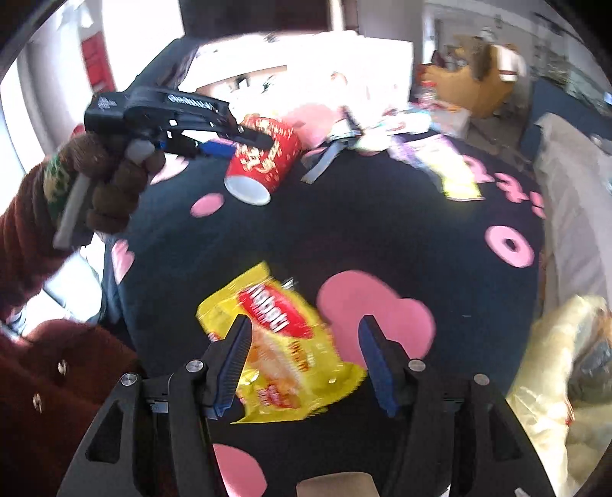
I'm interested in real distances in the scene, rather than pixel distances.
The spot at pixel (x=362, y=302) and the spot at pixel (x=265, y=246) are 100 mm apart.
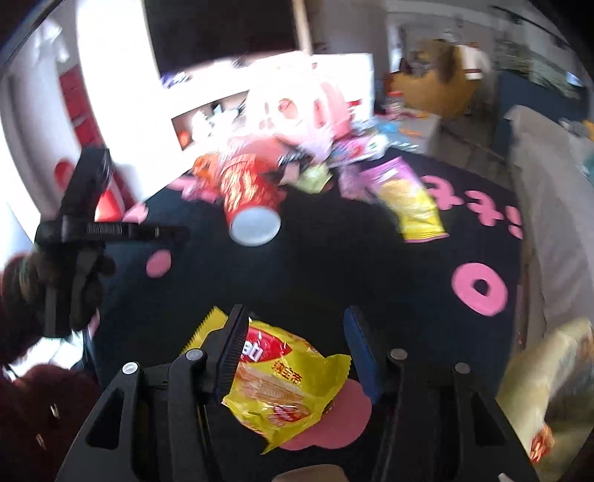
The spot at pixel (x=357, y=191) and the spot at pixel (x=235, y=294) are 168 mm apart.
